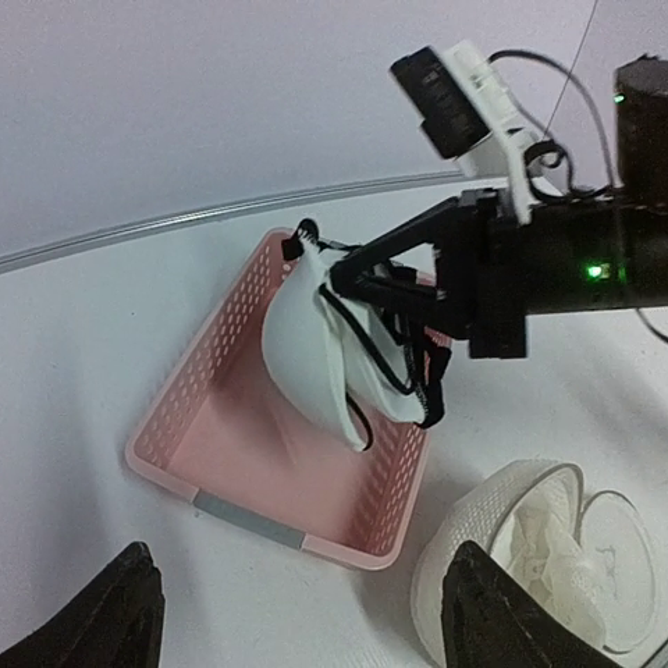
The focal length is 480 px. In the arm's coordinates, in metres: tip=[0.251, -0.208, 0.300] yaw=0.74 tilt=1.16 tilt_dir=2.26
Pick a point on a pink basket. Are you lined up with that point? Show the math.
Pink basket: at (223, 441)
Going straight down, the gripper lands at: (259, 640)
Gap right in the picture ≈ -0.041 m
Gap up in the picture ≈ 0.177 m
Picture right, in the arm's axes = (cos(yaw), sin(yaw)) = (cos(0.74), sin(0.74)) = (0.738, 0.674)
Picture up, in the arm's axes = (-sin(yaw), cos(yaw)) = (-0.674, 0.738)
Move = gap right × picture right + gap up × picture up = -0.041 × (0.738, 0.674) + 0.177 × (-0.674, 0.738) = (-0.150, 0.103) m
Target = tip + move = (0.251, -0.208) + (-0.150, 0.103) = (0.101, -0.105) m
Length of the move = √((-0.150)² + 0.103²) = 0.182 m
Lined up (within 0.02 m)? 0.182 ≥ 0.02, so no
